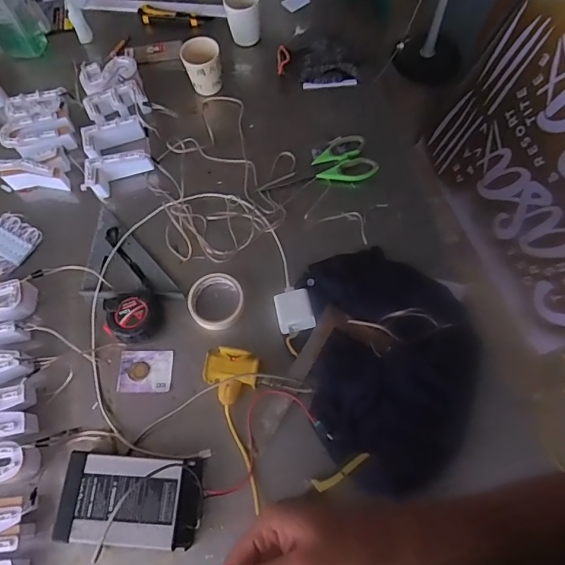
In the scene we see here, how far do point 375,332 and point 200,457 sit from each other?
1.036 feet

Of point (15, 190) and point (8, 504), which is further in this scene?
point (15, 190)

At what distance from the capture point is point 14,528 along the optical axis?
0.61 meters

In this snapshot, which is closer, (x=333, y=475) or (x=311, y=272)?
(x=333, y=475)

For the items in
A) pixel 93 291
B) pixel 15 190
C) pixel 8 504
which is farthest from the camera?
pixel 15 190

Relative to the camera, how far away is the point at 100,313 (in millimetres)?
740

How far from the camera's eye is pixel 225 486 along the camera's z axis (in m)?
0.65

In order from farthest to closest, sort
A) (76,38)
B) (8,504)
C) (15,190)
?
(76,38) > (15,190) > (8,504)

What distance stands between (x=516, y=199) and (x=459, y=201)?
245 mm

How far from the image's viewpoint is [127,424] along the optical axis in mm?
689

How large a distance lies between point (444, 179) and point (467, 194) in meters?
0.14

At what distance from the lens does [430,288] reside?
69.7cm

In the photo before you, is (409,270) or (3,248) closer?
(409,270)

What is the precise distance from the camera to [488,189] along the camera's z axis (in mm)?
1530

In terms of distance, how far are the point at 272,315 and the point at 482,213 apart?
3.751 feet

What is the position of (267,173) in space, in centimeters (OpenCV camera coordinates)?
(-2.8, -21.0, 86.9)

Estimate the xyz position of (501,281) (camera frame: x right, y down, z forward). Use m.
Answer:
(0.766, -0.003, 1.588)

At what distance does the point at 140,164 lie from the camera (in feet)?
2.75

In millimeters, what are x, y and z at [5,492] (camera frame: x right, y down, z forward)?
(-393, 299, 644)

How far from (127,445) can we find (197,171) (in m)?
0.49

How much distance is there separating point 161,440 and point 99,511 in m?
0.12

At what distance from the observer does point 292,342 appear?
69.3 cm

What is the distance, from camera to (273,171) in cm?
85.9
